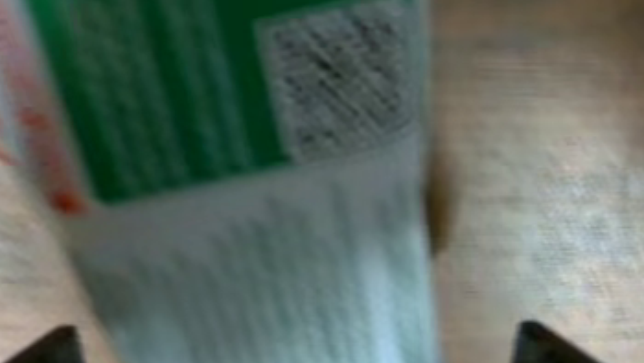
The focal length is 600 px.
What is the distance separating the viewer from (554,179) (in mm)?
104

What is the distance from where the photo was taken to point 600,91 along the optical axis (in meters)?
0.095

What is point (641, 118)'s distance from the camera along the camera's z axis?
0.098m

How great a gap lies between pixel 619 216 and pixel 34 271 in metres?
0.105

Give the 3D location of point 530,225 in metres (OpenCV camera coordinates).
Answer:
(0.037, 0.008, 0.108)

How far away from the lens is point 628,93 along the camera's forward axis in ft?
0.314

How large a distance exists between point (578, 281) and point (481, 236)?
0.077 ft

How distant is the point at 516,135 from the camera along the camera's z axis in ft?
0.323

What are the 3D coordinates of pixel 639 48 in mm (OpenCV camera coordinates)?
(49, -20, 92)

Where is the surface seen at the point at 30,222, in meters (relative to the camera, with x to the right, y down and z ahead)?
(-0.049, 0.007, 0.100)

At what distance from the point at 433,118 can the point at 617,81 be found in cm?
2.9

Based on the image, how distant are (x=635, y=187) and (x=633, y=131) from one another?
0.037 feet

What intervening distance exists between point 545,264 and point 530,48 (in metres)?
0.043

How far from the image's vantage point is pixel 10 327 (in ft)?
0.366

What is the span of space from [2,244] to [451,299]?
0.082 meters

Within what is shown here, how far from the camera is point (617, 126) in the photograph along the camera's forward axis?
0.325 ft

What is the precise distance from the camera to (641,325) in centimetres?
12.4

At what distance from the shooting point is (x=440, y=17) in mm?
87
